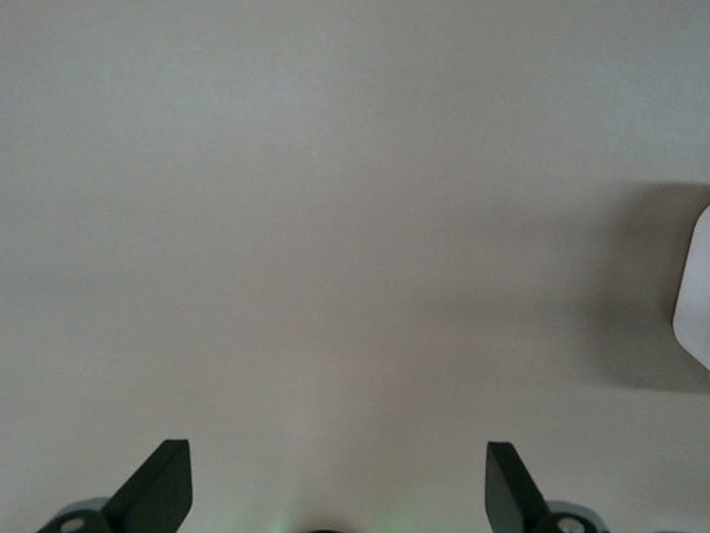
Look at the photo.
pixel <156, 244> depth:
24.8 inches
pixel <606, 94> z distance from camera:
21.6 inches
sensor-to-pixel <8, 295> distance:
26.1 inches
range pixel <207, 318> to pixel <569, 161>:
18.8 inches
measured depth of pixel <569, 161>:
22.4 inches
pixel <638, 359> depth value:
24.2 inches
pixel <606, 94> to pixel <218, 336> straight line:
21.5 inches
